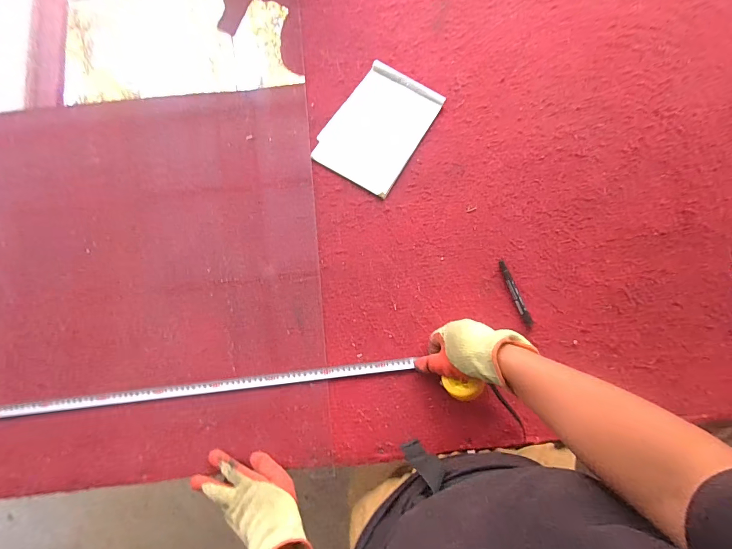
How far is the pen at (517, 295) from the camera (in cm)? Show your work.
Opposite edges: (499, 261), (531, 328)
Actual size parallel to the image plane ~ 14.1 cm
Apparent size = sqrt((531 - 499)**2 + (328 - 261)**2) = 74 px
Focal length ~ 350 px
Depth = focal length * actual size / apparent size = 350 * 14.1 / 74 = 66.7 cm
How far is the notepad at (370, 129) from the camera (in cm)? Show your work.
Opposite edges: (407, 76), (344, 177)
Actual size parallel to the image plane ~ 25.3 cm
Apparent size = sqrt((407 - 344)**2 + (177 - 76)**2) = 119 px
Depth = focal length * actual size / apparent size = 350 * 25.3 / 119 = 74.4 cm
